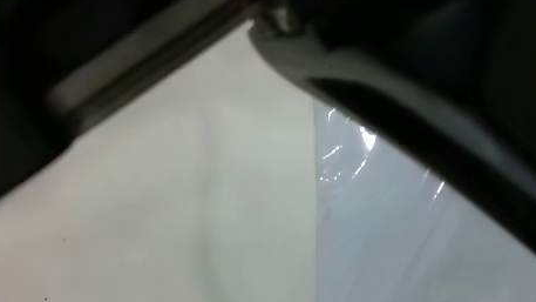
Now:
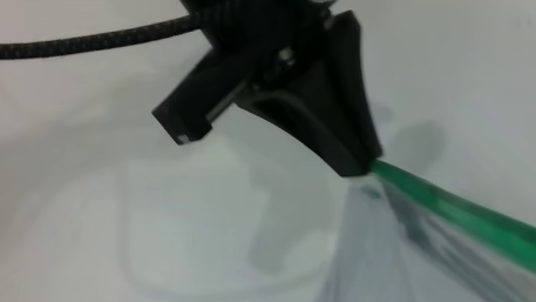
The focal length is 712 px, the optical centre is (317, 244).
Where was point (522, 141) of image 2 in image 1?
out of view
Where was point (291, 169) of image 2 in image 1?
out of view
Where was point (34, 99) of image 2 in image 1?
out of view
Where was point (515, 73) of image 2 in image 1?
out of view
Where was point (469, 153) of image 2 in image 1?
out of view
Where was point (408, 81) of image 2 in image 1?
out of view
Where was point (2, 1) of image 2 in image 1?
out of view
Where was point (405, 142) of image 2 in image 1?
out of view
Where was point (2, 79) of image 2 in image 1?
out of view
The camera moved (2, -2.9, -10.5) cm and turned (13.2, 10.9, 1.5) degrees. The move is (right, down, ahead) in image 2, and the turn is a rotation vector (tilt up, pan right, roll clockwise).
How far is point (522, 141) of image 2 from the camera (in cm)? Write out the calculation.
Same point in image 1: out of view, so can't triangulate
Estimated depth ≈ 48.1 cm
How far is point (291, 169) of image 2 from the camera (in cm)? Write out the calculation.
Same point in image 1: out of view, so can't triangulate
Estimated depth ≈ 49.2 cm
